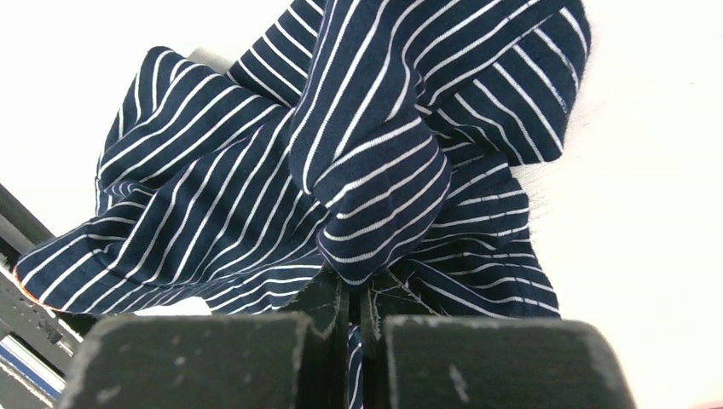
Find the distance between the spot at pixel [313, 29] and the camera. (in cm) Estimated at 11.8 centimetres.
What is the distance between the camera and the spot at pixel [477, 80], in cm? 11.4 centimetres or so.
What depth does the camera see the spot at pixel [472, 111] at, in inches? Close to 4.6 inches.
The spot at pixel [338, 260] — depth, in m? It's about 0.100 metres away.
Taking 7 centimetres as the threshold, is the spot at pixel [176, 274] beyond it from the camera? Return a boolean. True
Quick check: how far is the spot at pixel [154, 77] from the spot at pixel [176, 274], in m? Approximately 0.071 metres.
